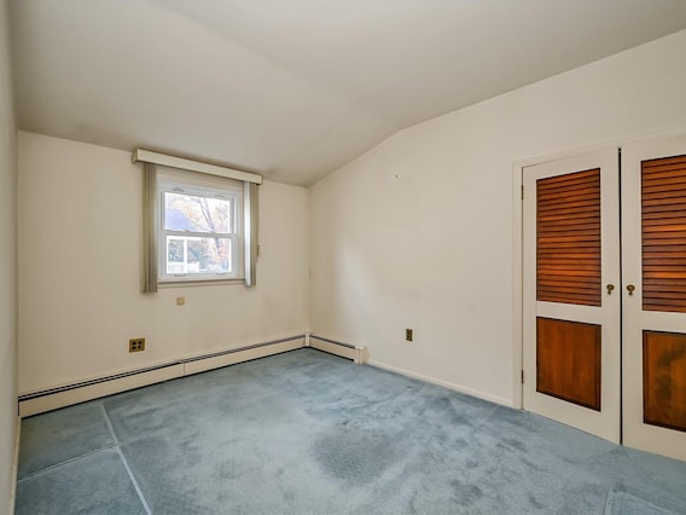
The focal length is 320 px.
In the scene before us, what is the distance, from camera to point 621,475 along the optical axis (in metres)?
1.80

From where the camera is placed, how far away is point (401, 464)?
1.91 metres

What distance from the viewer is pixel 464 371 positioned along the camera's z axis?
2.90m

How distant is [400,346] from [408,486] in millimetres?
1741

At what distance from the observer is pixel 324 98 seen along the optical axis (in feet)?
9.22

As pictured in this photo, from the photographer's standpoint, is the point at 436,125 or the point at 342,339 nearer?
the point at 436,125

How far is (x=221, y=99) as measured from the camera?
2.60 meters

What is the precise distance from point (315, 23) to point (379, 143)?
1763 millimetres

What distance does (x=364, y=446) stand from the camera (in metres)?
2.09

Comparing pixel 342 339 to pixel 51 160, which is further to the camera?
pixel 342 339

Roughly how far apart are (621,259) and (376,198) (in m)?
2.26

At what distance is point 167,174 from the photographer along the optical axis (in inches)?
130

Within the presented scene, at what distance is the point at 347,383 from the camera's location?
3.15 meters

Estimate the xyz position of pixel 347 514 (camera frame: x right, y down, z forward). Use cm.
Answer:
(2, 123, 154)

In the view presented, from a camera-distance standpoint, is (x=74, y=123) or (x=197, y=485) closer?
(x=197, y=485)

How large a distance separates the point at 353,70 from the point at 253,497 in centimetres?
281

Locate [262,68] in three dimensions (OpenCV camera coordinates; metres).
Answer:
(-0.59, -1.40, 2.38)

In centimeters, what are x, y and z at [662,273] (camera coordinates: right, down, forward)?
(199, 10, 199)

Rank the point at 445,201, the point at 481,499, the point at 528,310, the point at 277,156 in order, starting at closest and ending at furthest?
the point at 481,499
the point at 528,310
the point at 445,201
the point at 277,156

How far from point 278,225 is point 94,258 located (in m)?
1.99

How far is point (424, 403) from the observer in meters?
2.71

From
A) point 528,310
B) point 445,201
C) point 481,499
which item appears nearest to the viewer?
point 481,499

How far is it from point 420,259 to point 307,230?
1.92 meters
